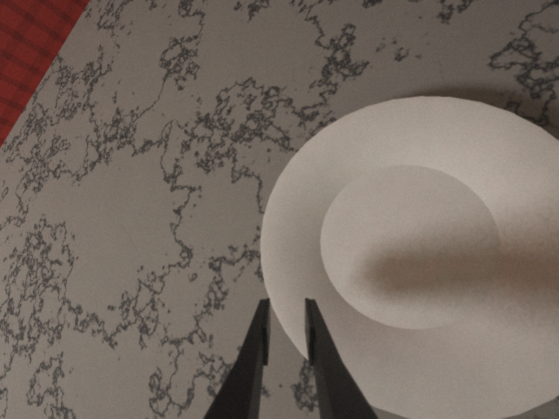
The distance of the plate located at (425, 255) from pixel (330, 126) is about 8.1 cm.
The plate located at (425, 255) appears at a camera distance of 12.3 cm.
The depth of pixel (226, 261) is 17.0 cm.
